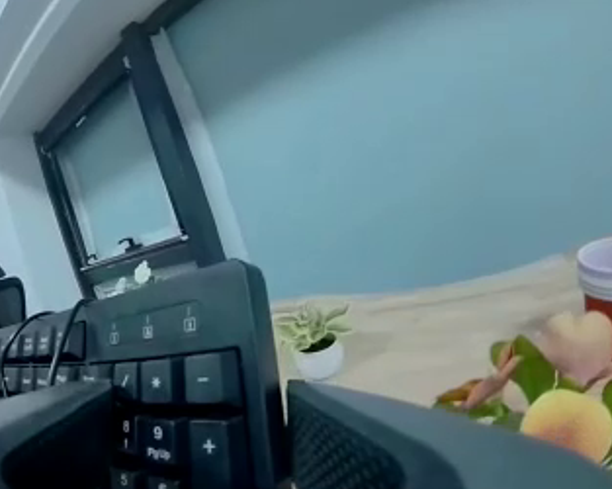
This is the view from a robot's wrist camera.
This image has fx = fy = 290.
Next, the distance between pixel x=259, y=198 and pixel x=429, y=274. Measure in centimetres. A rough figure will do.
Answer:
about 57 centimetres
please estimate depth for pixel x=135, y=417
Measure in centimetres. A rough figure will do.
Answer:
about 9 centimetres
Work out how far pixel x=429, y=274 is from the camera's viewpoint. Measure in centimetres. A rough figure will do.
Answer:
about 89 centimetres
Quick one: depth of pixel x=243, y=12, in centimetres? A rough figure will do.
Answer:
about 81 centimetres
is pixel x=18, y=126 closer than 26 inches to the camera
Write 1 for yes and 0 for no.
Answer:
0
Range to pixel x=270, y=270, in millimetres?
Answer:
about 1040 millimetres
